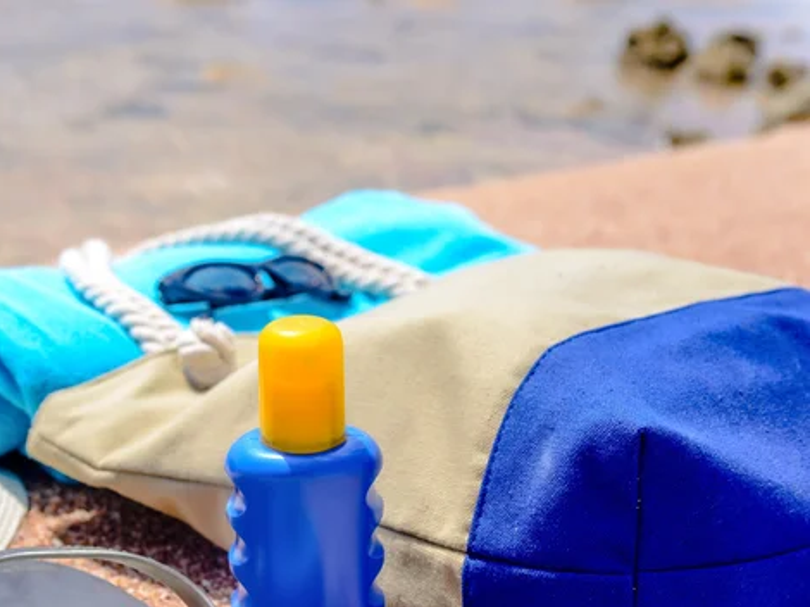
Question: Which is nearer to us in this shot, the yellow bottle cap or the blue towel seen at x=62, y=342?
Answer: the yellow bottle cap

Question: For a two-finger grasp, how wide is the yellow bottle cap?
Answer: 4.0 cm

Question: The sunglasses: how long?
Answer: 12.0 cm

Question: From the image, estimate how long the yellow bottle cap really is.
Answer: 6.8 cm

